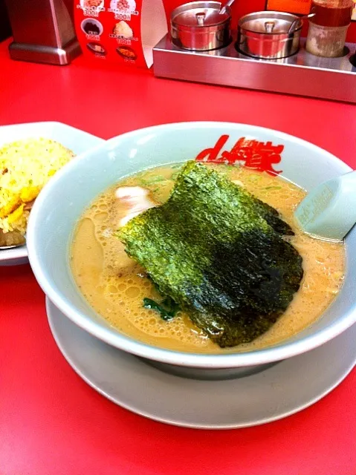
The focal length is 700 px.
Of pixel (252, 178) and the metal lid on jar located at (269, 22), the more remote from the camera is the metal lid on jar located at (269, 22).
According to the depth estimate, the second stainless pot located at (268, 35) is 86 cm from the camera.
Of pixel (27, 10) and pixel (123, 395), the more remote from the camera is pixel (27, 10).
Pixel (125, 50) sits 94 cm from the camera.
